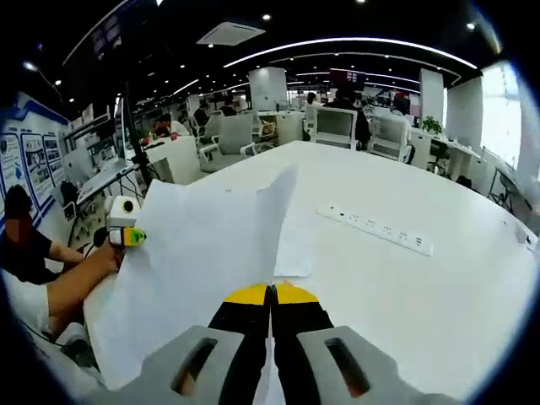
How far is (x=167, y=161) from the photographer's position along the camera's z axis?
1794 millimetres

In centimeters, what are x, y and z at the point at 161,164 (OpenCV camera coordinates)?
(-131.0, -49.4, 181.5)

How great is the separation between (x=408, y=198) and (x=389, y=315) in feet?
1.095

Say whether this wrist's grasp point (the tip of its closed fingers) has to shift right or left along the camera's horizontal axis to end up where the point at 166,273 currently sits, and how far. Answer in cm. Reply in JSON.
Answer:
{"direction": "left", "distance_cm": 14.5}

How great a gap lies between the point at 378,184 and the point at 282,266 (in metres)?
0.373

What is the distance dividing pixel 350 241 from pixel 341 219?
0.062 m

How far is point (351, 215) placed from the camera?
333 mm

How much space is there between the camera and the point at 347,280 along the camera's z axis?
8.46 inches

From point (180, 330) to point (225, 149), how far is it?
2.148 meters

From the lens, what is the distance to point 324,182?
462mm

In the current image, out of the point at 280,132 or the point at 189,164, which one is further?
the point at 280,132

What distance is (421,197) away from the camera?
36.0cm

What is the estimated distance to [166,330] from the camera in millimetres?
139

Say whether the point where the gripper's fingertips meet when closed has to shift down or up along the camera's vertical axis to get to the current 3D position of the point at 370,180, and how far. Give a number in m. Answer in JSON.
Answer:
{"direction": "up", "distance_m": 0.126}

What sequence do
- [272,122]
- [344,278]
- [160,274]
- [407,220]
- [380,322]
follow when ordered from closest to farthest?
1. [380,322]
2. [160,274]
3. [344,278]
4. [407,220]
5. [272,122]

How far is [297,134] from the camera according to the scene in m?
3.512

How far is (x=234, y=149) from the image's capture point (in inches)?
79.55

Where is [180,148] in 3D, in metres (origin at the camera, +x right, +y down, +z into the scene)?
(-1.094, -0.699, 1.904)

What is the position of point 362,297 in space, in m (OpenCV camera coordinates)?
(0.121, 0.121, 0.188)

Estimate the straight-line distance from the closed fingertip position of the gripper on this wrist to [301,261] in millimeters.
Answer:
135

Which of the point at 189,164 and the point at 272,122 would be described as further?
the point at 272,122

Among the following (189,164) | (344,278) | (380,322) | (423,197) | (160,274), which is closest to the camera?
(380,322)

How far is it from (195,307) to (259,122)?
11.556 ft

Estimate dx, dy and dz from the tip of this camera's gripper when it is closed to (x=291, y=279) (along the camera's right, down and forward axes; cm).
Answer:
(1.8, 4.7, 10.1)

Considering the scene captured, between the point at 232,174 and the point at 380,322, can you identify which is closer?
the point at 380,322

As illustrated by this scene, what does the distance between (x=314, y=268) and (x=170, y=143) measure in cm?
213.7

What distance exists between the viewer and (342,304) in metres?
0.186
